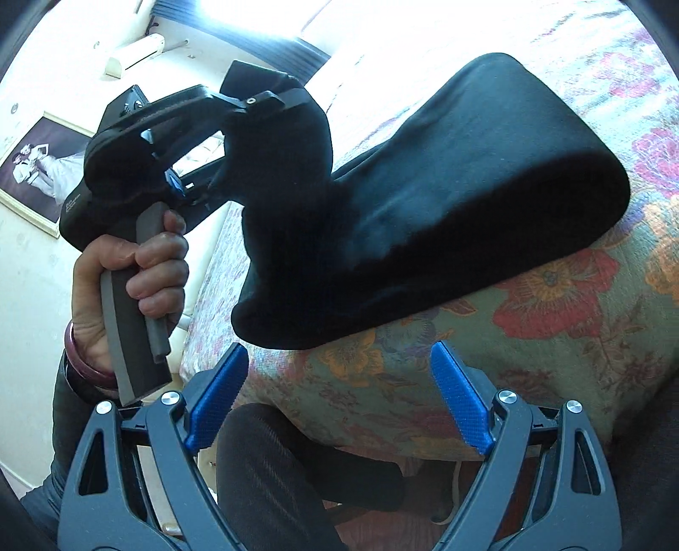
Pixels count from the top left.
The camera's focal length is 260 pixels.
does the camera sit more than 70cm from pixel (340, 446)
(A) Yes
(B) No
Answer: (B) No
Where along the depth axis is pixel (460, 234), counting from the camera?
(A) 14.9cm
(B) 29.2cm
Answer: (A) 14.9cm
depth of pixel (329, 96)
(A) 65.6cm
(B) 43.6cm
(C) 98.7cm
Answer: (A) 65.6cm
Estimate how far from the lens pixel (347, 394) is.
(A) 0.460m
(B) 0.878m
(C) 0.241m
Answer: (C) 0.241m
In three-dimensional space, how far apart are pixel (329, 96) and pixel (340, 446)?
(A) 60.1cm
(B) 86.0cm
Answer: (B) 86.0cm
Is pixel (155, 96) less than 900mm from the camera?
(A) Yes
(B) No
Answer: (B) No
